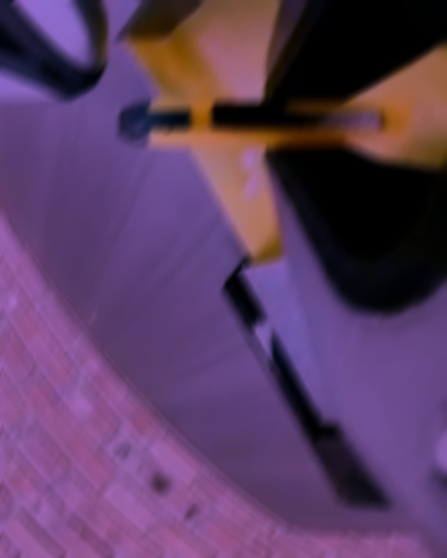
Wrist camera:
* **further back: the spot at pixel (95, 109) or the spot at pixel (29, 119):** the spot at pixel (29, 119)
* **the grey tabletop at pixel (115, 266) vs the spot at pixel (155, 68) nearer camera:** the spot at pixel (155, 68)
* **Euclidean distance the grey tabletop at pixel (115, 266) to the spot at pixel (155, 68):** 296 mm
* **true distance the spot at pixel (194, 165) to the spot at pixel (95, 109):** 137 mm
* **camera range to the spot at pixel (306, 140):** 115 mm
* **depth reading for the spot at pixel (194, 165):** 244 mm
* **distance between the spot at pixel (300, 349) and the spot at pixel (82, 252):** 358 mm
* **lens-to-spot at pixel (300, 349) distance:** 215 mm
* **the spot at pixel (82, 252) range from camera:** 438 mm
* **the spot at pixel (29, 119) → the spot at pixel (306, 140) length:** 419 mm
